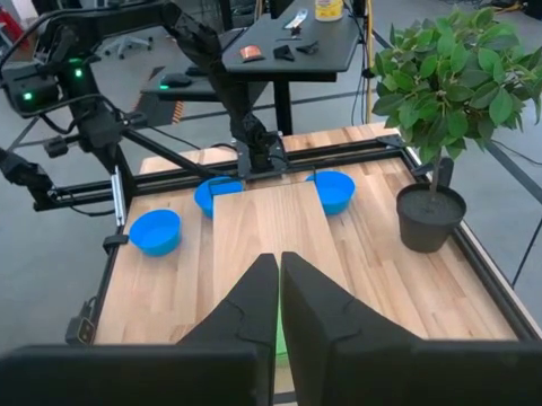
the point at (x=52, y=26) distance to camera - 0.53 metres
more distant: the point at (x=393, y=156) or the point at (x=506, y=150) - the point at (x=506, y=150)
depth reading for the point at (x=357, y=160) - 0.98 metres
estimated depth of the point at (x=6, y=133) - 3.10 metres
